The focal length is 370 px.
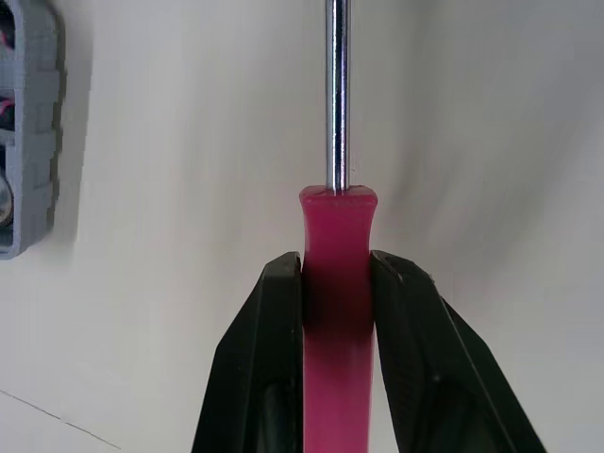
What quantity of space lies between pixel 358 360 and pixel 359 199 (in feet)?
0.131

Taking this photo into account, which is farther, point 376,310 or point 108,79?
point 108,79

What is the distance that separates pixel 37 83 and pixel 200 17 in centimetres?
7.0

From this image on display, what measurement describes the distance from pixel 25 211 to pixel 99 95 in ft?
0.206

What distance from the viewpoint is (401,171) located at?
0.138 metres

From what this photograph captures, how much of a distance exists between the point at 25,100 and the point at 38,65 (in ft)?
0.047

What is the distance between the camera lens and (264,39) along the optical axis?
0.134 metres

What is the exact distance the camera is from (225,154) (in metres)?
0.151

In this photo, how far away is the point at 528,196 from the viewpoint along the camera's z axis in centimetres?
13.0

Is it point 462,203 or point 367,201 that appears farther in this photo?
point 462,203

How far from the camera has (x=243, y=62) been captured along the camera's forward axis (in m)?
0.139

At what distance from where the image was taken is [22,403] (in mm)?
251

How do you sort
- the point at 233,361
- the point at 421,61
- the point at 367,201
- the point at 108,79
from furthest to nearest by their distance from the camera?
the point at 108,79 > the point at 421,61 > the point at 367,201 > the point at 233,361

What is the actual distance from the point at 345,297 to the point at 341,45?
0.057 metres

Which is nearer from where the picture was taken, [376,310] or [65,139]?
[376,310]

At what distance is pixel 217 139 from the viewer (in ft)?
0.491

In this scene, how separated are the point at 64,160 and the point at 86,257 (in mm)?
48

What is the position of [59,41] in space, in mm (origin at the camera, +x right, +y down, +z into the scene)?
(-99, -76, 150)

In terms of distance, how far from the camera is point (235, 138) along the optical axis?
148mm

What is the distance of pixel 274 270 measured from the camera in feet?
0.271

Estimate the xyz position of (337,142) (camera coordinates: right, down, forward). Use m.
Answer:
(0.008, -0.021, 0.090)

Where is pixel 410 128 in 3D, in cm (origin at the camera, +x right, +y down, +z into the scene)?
(3.8, -3.5, 13.3)

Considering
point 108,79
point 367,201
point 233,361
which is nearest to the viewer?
point 233,361
